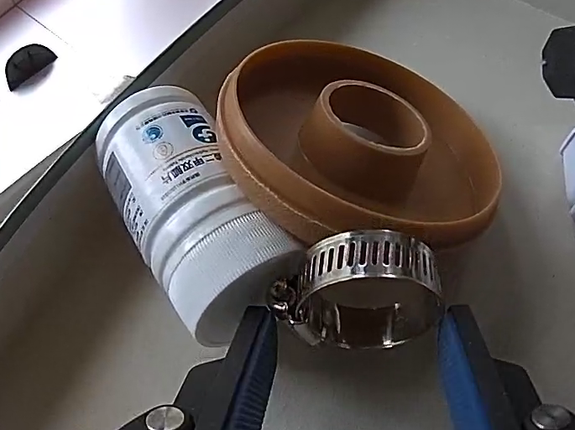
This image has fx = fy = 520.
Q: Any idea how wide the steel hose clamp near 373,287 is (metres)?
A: 0.039
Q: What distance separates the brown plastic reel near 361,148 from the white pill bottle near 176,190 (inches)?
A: 1.8
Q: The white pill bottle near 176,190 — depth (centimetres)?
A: 12.2
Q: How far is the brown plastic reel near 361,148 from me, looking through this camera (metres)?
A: 0.127
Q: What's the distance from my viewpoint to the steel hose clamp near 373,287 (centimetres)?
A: 11.2
